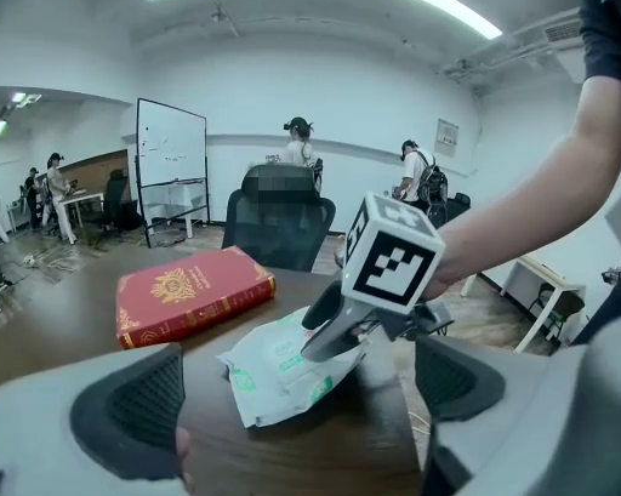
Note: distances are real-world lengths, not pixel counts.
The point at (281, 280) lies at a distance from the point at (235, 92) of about 309.6 cm.
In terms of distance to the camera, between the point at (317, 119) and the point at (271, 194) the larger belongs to the point at (317, 119).
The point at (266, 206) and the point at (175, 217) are 200.1 cm apart.
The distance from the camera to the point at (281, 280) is 43.2 cm.
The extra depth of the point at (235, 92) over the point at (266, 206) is 127.9 cm.
